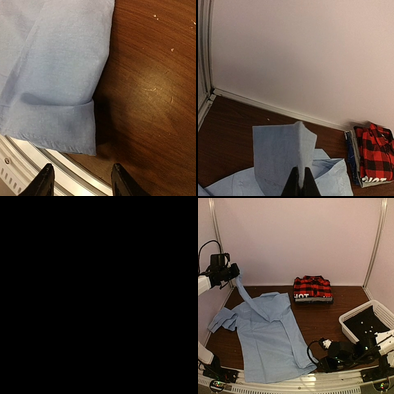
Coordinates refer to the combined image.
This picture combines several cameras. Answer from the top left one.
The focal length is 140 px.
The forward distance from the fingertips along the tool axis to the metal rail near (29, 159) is 5cm.
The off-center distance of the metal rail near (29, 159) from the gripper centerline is 7cm left.
